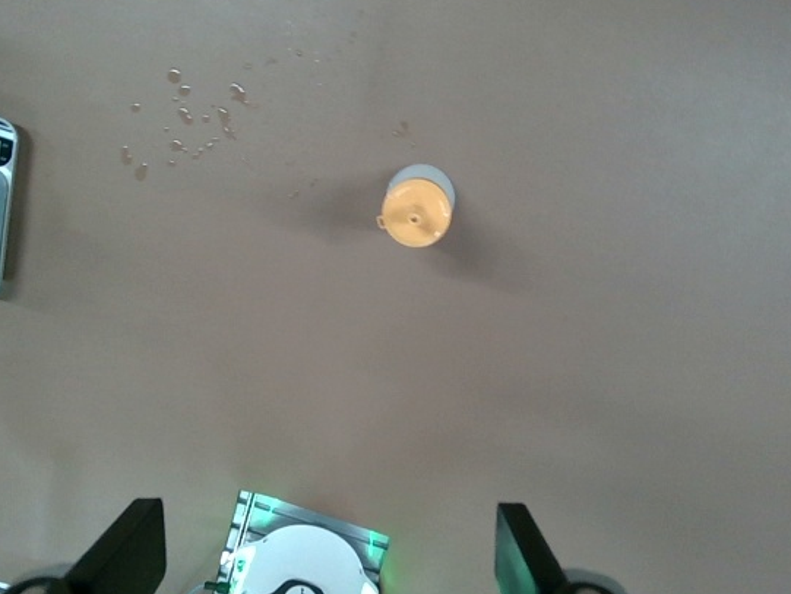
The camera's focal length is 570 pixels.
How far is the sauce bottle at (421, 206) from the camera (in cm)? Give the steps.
True size: about 5.4 cm
Edges: (385, 195), (452, 217)
Size in the image = sqrt((452 - 385)^2 + (217 - 195)^2) = 71 px
Depth = focal length * true size / size in the image = 570 * 5.4 / 71 = 43.4 cm
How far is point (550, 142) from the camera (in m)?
0.566
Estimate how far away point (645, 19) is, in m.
0.529
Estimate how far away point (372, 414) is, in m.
0.660
